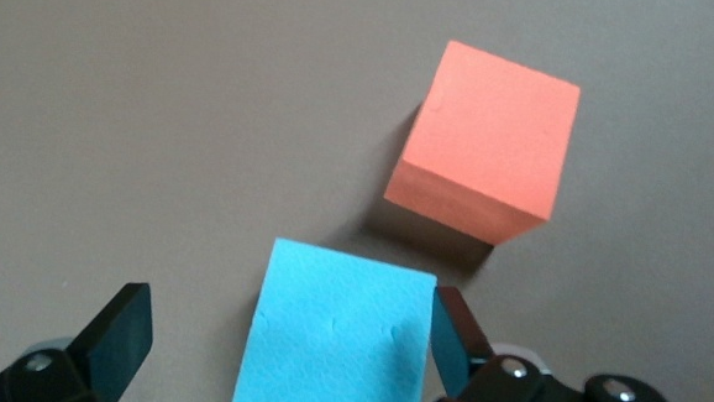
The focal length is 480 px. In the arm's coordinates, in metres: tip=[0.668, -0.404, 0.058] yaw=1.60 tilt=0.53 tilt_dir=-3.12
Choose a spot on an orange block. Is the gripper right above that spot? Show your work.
Orange block: pixel (479, 167)
Where the gripper would land: (292, 311)
Offset right in the image: about 0.073 m
Offset up in the image: about 0.052 m
Image right, in the arm's axes = (cos(yaw), sin(yaw)) = (cos(1.60), sin(1.60)) = (-0.029, 1.000)
Image up, in the arm's axes = (-sin(yaw), cos(yaw)) = (-1.000, -0.029)
Move = offset right * image right + offset up * image up = 0.073 * (-0.029, 1.000) + 0.052 * (-1.000, -0.029) = (-0.054, 0.071) m
Goal = tip + move = (0.668, -0.404) + (-0.054, 0.071) = (0.614, -0.333) m
Distance to move = sqrt((-0.054)^2 + 0.071^2) = 0.089 m
Lined up (within 0.02 m)? 0.089 >= 0.02, so no
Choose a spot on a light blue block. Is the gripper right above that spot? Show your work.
Light blue block: pixel (336, 353)
Where the gripper would land: (292, 311)
Offset right in the image: about 0.015 m
Offset up in the image: about -0.013 m
Image right, in the arm's axes = (cos(yaw), sin(yaw)) = (cos(1.60), sin(1.60)) = (-0.029, 1.000)
Image up, in the arm's axes = (-sin(yaw), cos(yaw)) = (-1.000, -0.029)
Move = offset right * image right + offset up * image up = 0.015 * (-0.029, 1.000) + (-0.013) * (-1.000, -0.029) = (0.013, 0.015) m
Goal = tip + move = (0.668, -0.404) + (0.013, 0.015) = (0.681, -0.389) m
Distance to move = sqrt(0.013^2 + 0.015^2) = 0.01985 m
Lined up (within 0.02 m)? 0.01985 < 0.02, so yes
